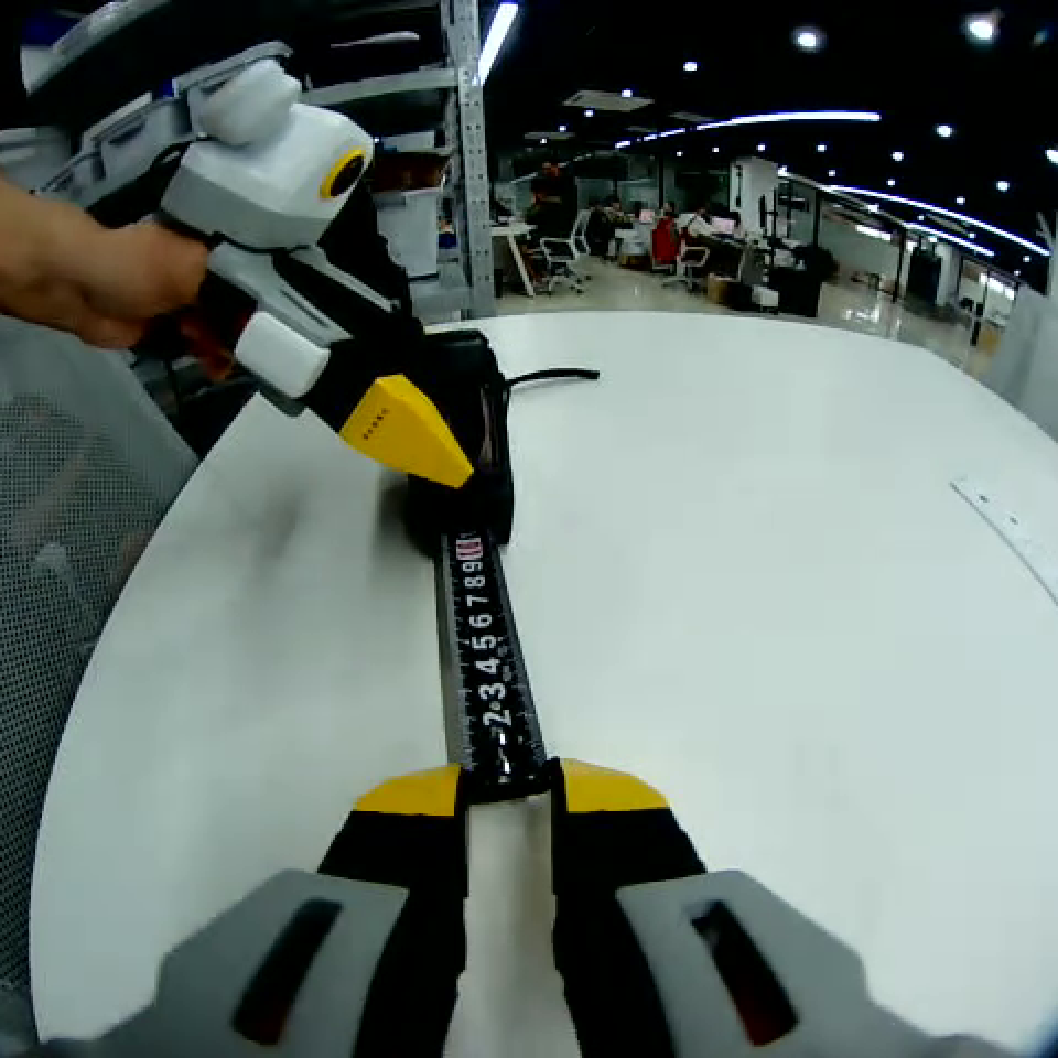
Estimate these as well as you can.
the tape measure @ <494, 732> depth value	0.12 metres
